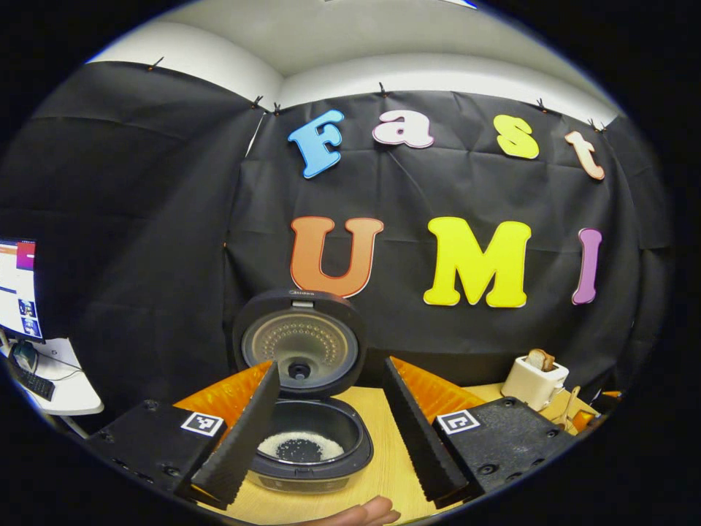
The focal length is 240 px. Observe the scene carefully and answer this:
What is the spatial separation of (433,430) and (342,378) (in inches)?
13.50

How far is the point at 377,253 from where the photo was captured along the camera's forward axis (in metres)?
0.682

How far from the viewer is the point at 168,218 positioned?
23.80 inches

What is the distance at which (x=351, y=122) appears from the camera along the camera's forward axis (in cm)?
75.4

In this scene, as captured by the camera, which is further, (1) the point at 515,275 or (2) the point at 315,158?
(2) the point at 315,158

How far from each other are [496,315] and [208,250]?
98.2 centimetres

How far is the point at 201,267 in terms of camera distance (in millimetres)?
706

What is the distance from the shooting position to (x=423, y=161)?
655 millimetres

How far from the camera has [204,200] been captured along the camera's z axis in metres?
0.708

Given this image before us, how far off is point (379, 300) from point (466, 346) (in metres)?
0.313

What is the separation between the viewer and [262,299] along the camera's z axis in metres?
0.297

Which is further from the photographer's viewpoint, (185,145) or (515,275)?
(185,145)

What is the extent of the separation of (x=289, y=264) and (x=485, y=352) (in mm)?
698

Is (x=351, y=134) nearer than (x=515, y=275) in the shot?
No

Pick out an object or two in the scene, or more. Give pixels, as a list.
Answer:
- monitor [12,288]
- rice cooker [307,467]

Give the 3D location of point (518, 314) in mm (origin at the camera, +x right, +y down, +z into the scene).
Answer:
(495, 167, 534)

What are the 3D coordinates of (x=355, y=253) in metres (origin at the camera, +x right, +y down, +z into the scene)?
(0.015, -0.034, 0.699)

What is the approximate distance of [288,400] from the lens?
0.346 meters
